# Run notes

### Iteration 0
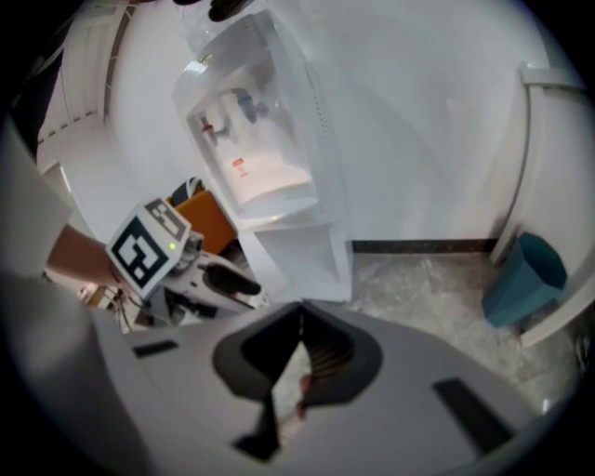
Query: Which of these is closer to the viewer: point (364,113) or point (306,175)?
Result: Point (306,175).
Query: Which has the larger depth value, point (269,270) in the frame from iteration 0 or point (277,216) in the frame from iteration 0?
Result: Point (269,270) in the frame from iteration 0.
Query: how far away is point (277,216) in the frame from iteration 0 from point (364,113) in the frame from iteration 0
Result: 41.7 cm.

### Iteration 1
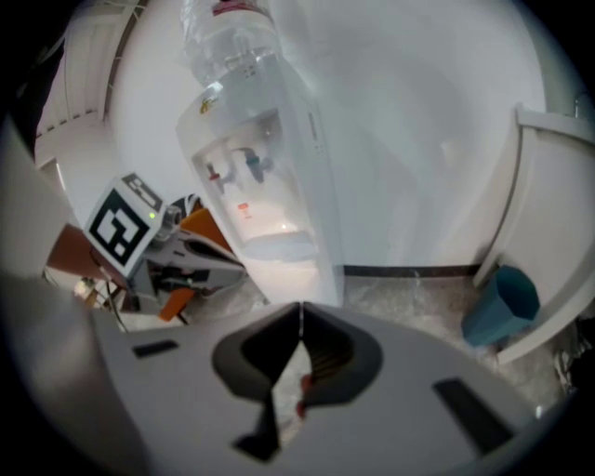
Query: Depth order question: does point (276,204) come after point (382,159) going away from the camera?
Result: Nope.
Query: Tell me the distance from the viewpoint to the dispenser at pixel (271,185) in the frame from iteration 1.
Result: 28.7 cm.
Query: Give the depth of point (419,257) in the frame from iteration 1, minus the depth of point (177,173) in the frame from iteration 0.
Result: -28.5 cm.
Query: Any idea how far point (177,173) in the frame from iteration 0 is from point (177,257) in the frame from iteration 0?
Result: 121.2 cm.
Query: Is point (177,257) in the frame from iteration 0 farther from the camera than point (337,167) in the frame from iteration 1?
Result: Nope.
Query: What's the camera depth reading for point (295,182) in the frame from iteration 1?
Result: 26.7 cm.
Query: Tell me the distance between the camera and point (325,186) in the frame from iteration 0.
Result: 25.2 cm.
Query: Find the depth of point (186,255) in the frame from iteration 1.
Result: 13.3 cm.
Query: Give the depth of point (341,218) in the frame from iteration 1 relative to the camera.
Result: 56.6 cm.
